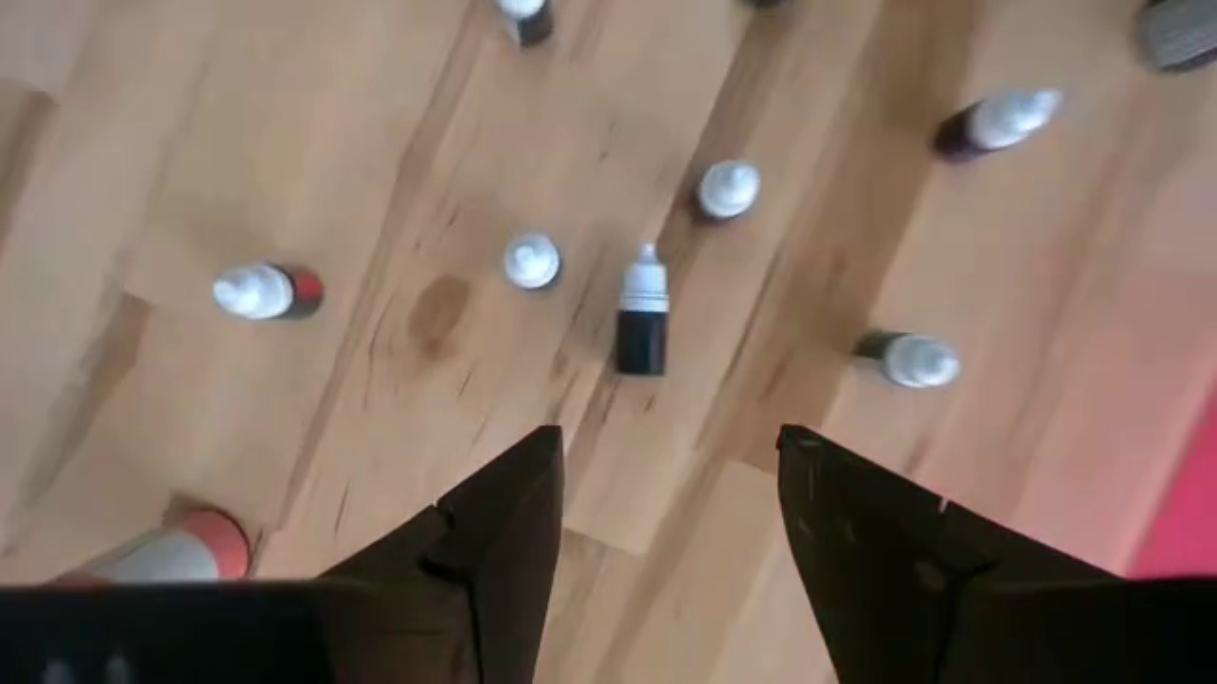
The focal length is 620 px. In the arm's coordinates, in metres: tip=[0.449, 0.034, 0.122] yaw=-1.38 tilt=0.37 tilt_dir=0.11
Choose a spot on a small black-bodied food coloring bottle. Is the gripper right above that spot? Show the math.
Small black-bodied food coloring bottle: at (643, 318)
Going straight down, the gripper lands at: (635, 393)
Error right in the image ≈ 0.001 m
Error up in the image ≈ 0.027 m
Image right, in the arm's axes = (cos(yaw), sin(yaw)) = (cos(-1.38), sin(-1.38)) = (0.190, -0.982)
Image up, in the arm's axes = (-sin(yaw), cos(yaw)) = (0.982, 0.190)
Move = error right × image right + error up × image up = 0.001 × (0.190, -0.982) + 0.027 × (0.982, 0.190) = (0.027, 0.004) m
Target = tip + move = (0.449, 0.034) + (0.027, 0.004) = (0.476, 0.038) m
Distance to move = √(0.027² + 0.004²) = 0.027 m
Lined up (within 0.02 m)? 0.027 ≥ 0.02, so no
